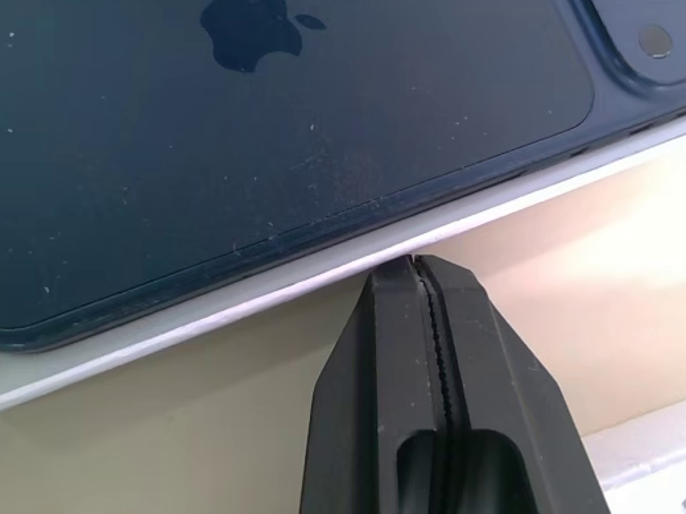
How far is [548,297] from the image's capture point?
10.8 cm

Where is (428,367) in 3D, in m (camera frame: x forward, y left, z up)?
(0.066, -0.011, -0.014)

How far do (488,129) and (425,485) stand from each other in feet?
0.188

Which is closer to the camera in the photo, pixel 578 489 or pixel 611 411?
pixel 578 489

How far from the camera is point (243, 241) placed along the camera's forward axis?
85mm

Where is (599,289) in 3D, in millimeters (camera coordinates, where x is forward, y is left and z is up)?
(111, -56, -7)

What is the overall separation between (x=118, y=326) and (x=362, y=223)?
0.044 meters

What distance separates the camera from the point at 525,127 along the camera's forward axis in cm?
8.7

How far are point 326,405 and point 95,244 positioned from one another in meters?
0.047

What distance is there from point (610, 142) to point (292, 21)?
2.38 inches

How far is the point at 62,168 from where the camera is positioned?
0.281ft

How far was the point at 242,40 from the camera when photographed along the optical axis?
8.9cm

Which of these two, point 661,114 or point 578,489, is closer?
point 578,489

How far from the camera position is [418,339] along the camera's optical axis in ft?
0.228

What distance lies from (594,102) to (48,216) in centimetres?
9.4

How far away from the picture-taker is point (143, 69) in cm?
8.8

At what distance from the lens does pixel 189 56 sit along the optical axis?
0.089 m

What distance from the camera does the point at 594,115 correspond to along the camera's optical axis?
88 mm

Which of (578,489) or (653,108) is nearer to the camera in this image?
(578,489)

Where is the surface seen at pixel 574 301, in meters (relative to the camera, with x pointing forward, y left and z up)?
(0.109, -0.049, -0.009)
